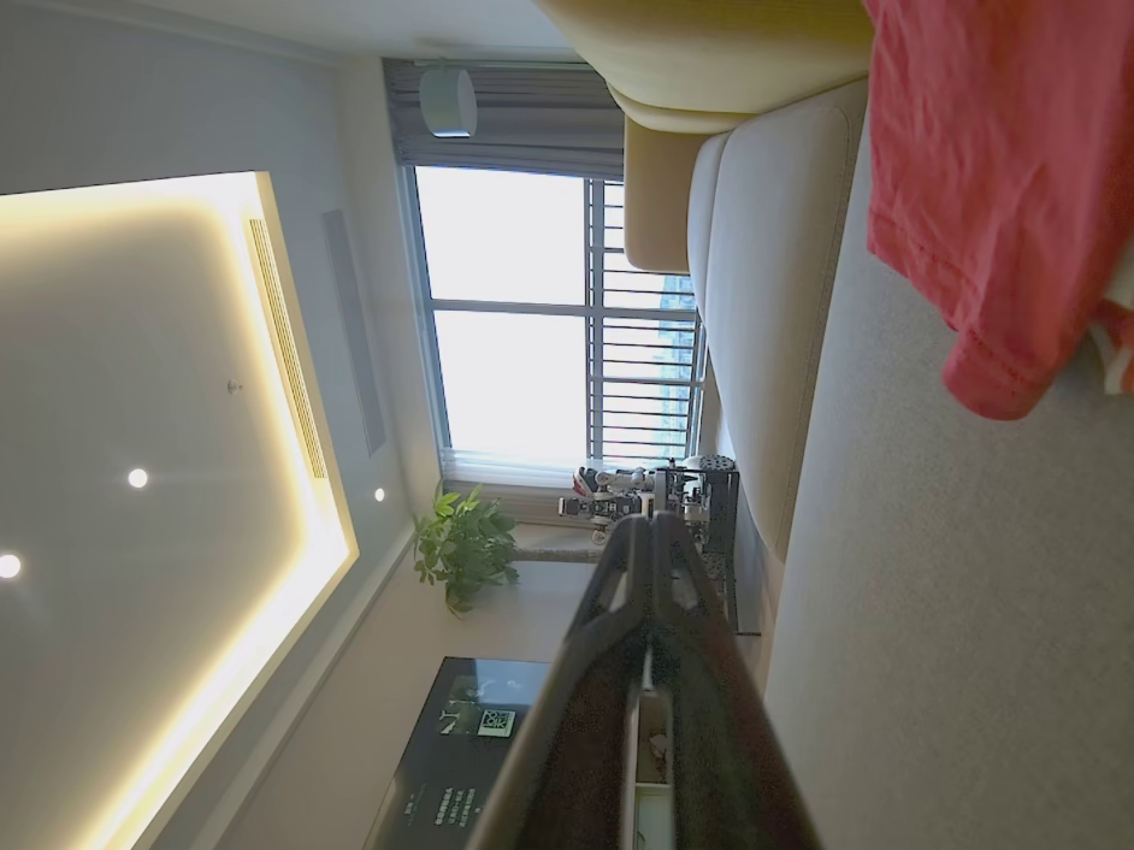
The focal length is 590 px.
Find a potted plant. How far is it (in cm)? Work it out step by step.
Position in the image: (464, 547)
Edges: (430, 583), (502, 513)
Apparent span = sqrt((502 - 430)**2 + (583 - 513)**2) = 100 px
Physical span ~ 65.5 cm
Distance = focal length * physical span / apparent span = 590 * 65.5 / 100 = 386.4 cm
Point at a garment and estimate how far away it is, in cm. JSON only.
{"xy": [1015, 181], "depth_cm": 14.6}
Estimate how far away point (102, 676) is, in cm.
221.8
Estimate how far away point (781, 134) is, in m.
0.72
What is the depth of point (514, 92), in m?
3.32
